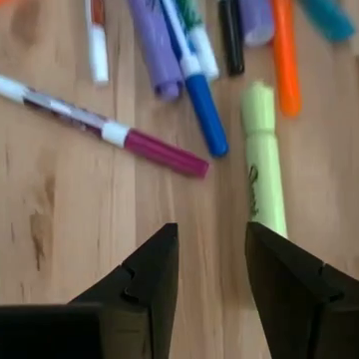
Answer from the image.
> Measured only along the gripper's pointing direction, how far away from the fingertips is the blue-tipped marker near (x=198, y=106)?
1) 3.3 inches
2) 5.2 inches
1
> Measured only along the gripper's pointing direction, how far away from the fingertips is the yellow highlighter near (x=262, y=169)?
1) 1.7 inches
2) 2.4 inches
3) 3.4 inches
2
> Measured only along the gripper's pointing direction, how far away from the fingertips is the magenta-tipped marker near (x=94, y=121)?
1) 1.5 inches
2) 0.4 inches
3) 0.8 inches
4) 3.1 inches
4
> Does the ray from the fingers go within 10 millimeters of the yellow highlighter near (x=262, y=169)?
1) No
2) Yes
1
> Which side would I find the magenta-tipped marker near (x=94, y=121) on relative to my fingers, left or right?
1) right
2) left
2
